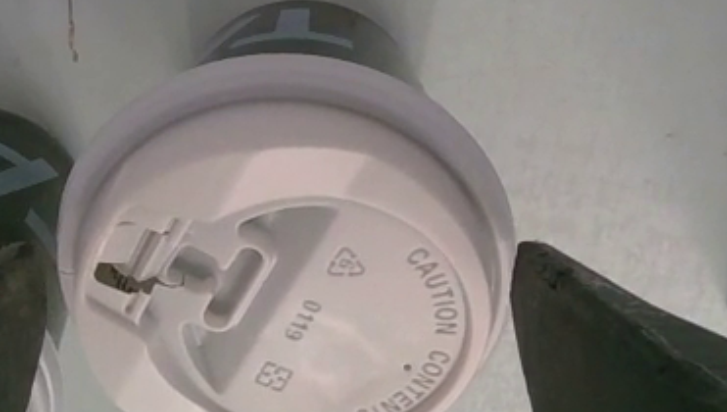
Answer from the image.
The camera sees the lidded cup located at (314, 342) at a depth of 16.4cm.
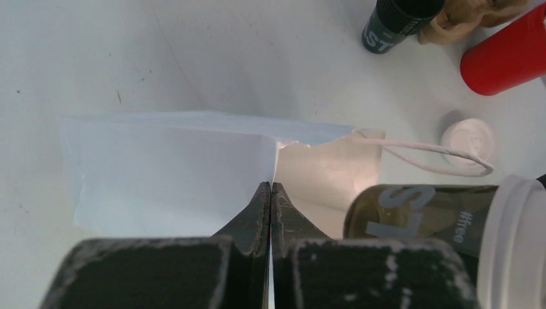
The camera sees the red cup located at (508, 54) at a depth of 45.6cm.
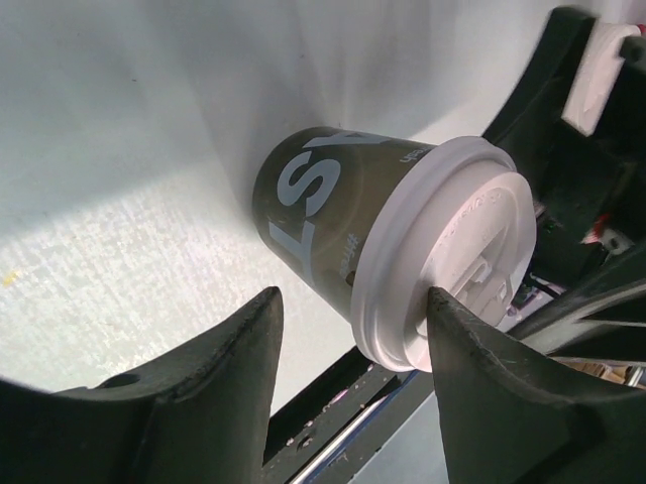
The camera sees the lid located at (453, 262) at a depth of 13.7cm.
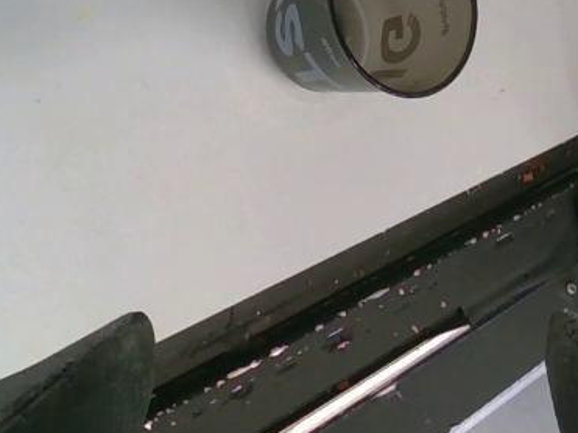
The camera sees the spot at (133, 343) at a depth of 13.6cm.
